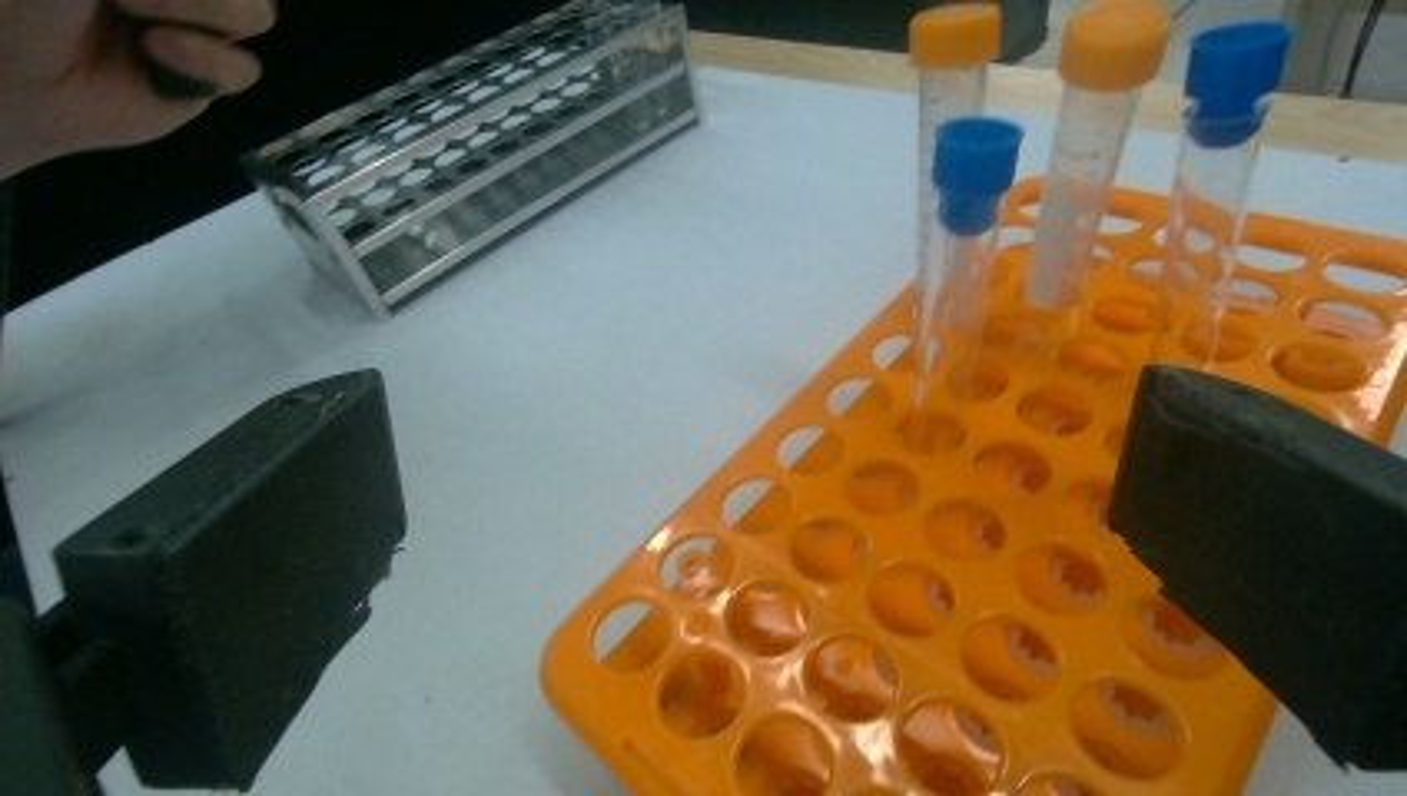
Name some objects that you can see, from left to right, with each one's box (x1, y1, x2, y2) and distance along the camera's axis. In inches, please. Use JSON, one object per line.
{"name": "metal test tube rack", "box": [242, 0, 700, 318], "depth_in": 13.8}
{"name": "test tube with blue cap", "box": [909, 116, 1022, 438], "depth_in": 5.4}
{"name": "test tube with orange cap", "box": [909, 3, 1002, 365], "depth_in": 6.7}
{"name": "test tube with orange cap", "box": [1022, 0, 1171, 312], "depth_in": 6.0}
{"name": "test tube with blue cap", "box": [1155, 20, 1291, 368], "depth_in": 5.4}

